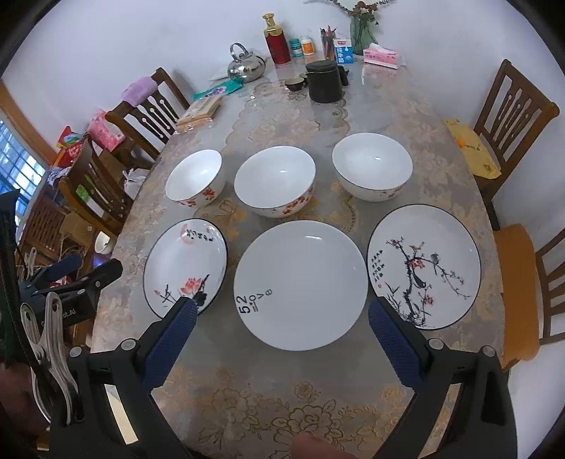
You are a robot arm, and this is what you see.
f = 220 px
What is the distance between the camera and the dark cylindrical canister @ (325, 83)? About 17.2 in from the camera.
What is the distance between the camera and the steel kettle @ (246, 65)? About 24.0 in from the camera.
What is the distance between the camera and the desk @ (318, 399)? About 8.7 in from the camera.
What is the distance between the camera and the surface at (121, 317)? About 13.5 in from the camera.
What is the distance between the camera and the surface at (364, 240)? About 12.0 in from the camera.
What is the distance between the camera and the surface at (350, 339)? About 9.8 in from the camera.
